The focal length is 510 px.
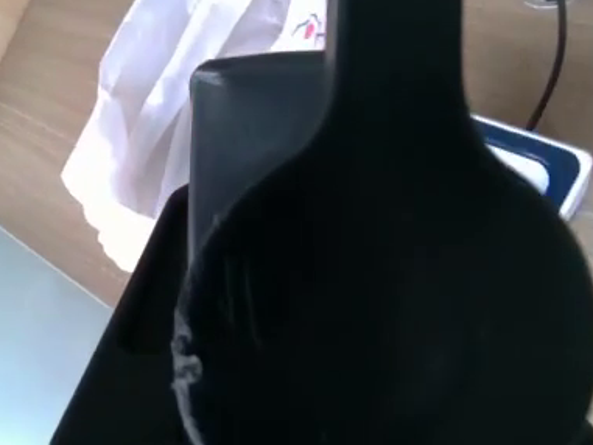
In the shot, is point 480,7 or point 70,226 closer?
point 480,7

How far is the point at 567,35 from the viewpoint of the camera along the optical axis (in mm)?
389

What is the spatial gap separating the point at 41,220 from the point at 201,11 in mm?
283

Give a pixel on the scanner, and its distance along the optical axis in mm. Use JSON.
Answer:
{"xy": [543, 161], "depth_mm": 313}

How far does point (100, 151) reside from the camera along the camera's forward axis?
46.3 centimetres

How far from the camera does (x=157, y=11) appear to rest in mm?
486

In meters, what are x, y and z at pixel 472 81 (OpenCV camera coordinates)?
(0.132, -0.107, 0.404)

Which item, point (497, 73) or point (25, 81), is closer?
point (497, 73)

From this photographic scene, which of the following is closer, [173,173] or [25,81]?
[173,173]

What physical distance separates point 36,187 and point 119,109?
153mm

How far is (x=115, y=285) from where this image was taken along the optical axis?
1.578 ft

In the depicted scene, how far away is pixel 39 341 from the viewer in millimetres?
1452

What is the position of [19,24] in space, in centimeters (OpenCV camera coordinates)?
(-36.7, -26.4, 63.5)

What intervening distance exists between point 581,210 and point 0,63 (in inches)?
26.42

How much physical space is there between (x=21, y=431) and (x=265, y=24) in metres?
1.45

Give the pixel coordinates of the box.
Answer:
(256, 165)

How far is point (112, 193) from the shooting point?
42.6 cm

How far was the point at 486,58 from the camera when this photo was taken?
0.40 m

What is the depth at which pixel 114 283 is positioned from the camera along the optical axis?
482 mm
